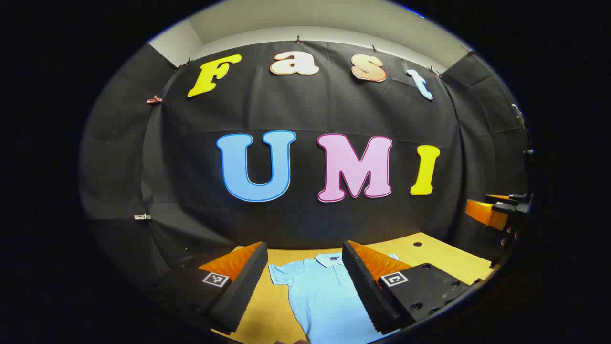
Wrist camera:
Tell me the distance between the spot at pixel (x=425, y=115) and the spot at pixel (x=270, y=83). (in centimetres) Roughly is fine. ~90 cm
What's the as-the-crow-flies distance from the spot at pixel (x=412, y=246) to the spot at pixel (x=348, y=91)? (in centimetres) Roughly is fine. ~96 cm
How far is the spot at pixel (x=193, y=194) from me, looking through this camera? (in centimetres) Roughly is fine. ~59 cm
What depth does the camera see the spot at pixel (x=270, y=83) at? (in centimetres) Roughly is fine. ~61 cm
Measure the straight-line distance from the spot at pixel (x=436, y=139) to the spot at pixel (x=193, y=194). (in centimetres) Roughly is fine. ~139 cm
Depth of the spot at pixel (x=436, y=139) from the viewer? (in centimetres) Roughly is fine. ~68 cm
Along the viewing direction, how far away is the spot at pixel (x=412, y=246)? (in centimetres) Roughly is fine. ~60 cm
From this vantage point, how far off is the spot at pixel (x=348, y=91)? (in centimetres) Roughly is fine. ~64 cm
